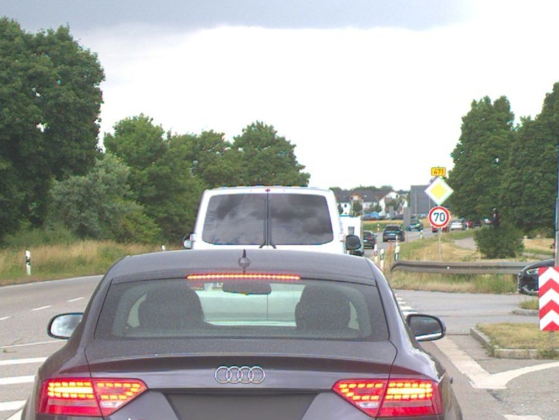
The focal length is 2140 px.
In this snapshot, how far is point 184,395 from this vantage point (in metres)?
7.83

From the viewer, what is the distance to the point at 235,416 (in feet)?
25.7

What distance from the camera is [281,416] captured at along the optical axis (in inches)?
309

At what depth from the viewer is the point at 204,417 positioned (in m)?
7.84

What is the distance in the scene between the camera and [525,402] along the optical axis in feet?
59.7

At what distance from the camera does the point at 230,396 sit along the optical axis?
25.6ft

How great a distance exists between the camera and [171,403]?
7.88 metres

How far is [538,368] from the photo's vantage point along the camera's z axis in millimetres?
22235
